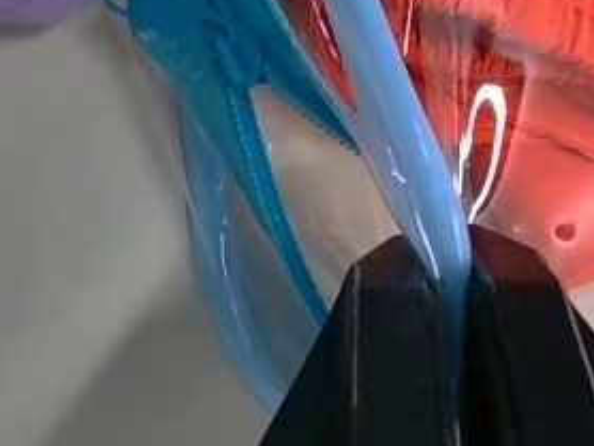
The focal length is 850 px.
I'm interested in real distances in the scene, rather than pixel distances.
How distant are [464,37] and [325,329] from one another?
0.052m

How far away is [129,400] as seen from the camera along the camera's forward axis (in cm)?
12.3

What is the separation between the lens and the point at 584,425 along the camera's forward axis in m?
0.063

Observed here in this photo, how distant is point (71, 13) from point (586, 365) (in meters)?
0.101

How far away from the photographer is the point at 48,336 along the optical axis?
12.1 cm

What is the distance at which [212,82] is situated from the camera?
120mm

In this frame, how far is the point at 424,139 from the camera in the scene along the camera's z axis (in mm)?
88

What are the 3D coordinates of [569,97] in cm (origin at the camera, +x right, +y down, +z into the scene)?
(4.0, -1.9, 12.0)

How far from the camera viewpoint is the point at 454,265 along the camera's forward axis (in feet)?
0.271

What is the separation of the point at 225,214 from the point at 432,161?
0.164 feet

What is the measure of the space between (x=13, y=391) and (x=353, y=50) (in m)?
0.065

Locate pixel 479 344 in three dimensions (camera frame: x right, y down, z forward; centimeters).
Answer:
(1.6, 1.1, 7.4)

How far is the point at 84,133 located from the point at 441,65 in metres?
0.057

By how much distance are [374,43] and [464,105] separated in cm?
3.0

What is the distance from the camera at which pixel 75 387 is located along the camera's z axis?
0.121m

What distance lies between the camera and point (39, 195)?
12.7 centimetres

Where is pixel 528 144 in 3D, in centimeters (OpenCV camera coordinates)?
(3.5, -1.2, 12.4)

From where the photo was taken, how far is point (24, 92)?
0.131m
